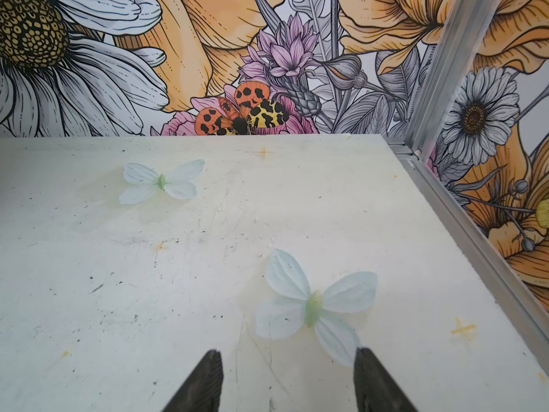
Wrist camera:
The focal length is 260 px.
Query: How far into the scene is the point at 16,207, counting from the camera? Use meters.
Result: Approximately 0.302 m.
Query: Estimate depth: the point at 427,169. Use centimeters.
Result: The point at 427,169 sits about 43.3 cm away.
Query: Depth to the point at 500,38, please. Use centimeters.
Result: Estimated at 31.4 cm.
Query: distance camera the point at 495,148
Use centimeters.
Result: 32.1 cm.
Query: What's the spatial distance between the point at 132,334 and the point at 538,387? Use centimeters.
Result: Looks like 30.4 cm.
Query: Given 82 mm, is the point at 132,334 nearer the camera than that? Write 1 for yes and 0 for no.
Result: 0
